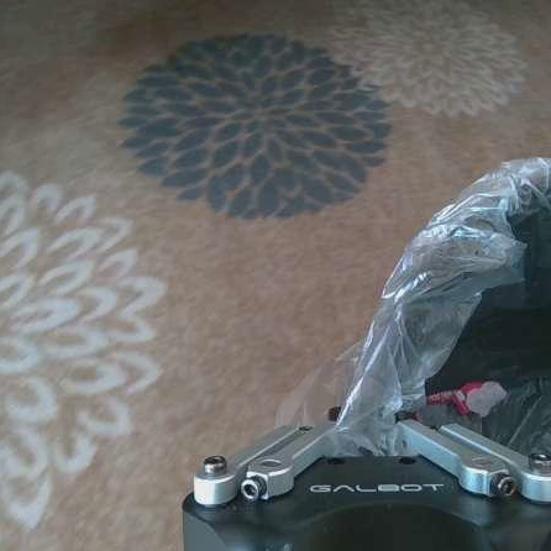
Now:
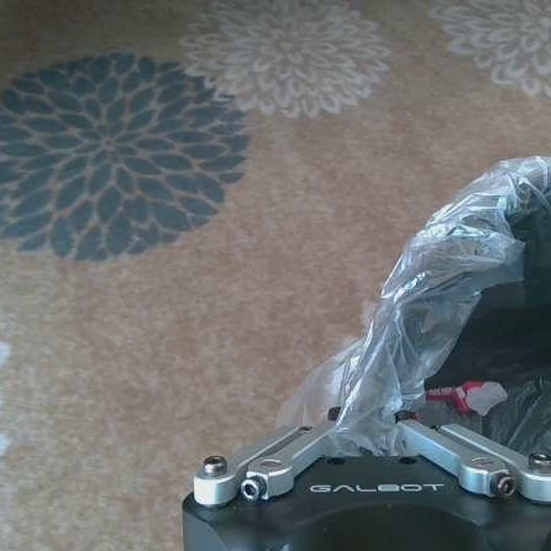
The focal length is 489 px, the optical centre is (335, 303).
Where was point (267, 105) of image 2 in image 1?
[409, 99]
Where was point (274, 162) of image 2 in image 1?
[415, 153]
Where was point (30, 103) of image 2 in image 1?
[192, 69]
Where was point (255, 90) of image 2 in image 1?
[398, 84]
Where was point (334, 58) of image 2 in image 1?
[473, 64]
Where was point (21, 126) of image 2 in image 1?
[184, 88]
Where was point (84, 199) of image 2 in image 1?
[238, 161]
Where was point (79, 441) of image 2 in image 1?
[226, 382]
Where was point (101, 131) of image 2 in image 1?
[255, 102]
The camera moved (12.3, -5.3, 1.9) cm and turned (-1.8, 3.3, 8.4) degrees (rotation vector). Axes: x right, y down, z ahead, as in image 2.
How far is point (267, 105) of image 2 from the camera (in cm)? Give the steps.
Match in image 1: (409, 99)
Lens distortion: small
Without the rotation = (409, 99) rotated by (1.8, -3.3, -8.4) degrees = (349, 75)
Shift in x = 349 − 267 = 82 px
Pixels from centre = 349 − 335 = 14 px
Depth = (focal length × move right − pixels from centre × move ahead) / shift = (489 × 12.3 − 14 × 1.9) / 82 = (6014.7 − 26.6) / 82 = 5988.1 / 82 = 73.0 cm
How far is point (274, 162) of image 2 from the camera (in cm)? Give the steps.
Match in image 1: (415, 153)
Lens distortion: small
Without the rotation = (415, 153) rotated by (1.8, -3.3, -8.4) degrees = (363, 129)
Shift in x = 363 − 274 = 89 px
Pixels from centre = 363 − 335 = 28 px
Depth = (focal length × move right − pixels from centre × move ahead) / shift = (489 × 12.3 − 28 × 1.9) / 89 = (6014.7 − 53.2) / 89 = 5961.5 / 89 = 67.0 cm
